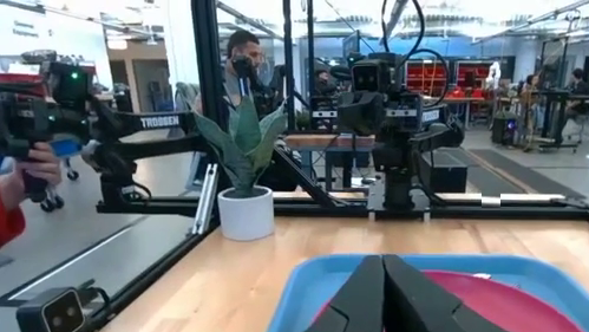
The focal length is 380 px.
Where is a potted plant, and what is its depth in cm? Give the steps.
Pixel: (243, 147)
Opposite edges: (238, 107), (268, 234)
Span in the image = sqrt((268 - 238)^2 + (234 - 107)^2) = 130 px
Actual span ≈ 22.7 cm
Distance = focal length * actual span / span in the image = 380 * 22.7 / 130 = 66.4 cm
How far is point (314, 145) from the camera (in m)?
2.123
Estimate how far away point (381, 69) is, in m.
0.607
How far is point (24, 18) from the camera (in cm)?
429.2
